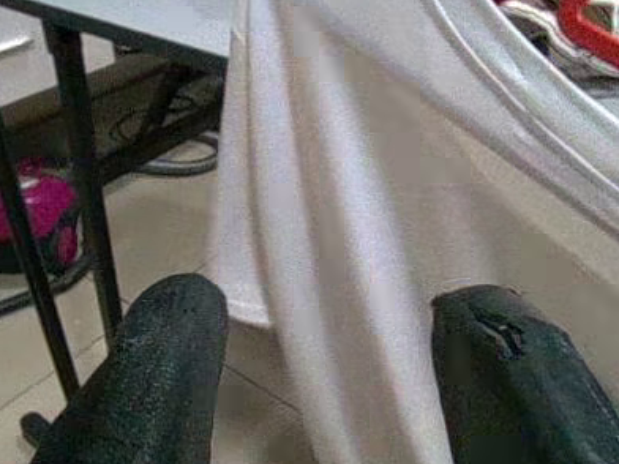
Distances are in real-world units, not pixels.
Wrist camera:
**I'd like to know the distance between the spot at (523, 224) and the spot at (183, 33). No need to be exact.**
31 centimeters

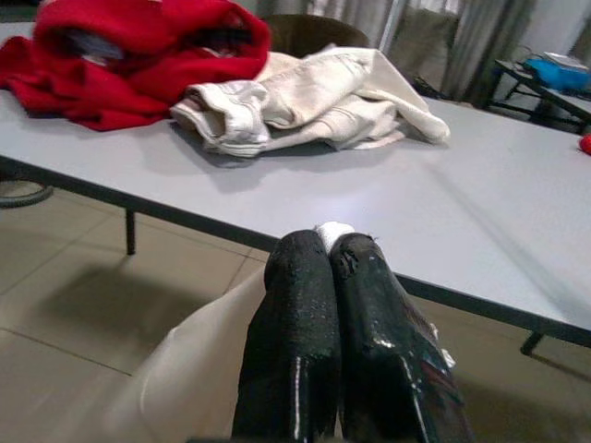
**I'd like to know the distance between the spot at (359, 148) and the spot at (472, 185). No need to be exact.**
14 centimeters

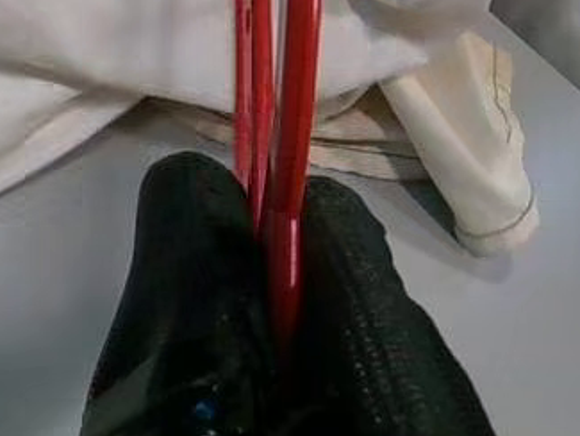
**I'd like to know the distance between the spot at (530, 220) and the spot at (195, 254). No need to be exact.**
31 centimeters

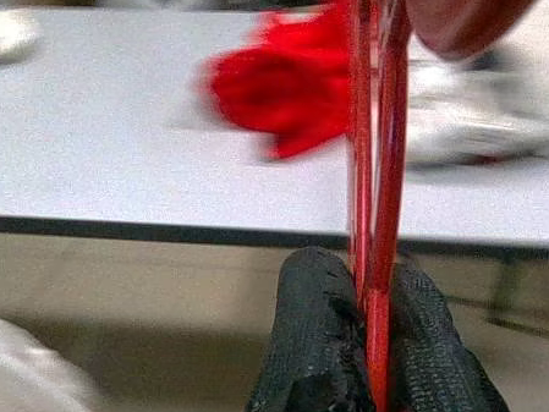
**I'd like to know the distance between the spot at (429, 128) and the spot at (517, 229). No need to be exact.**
11 centimeters

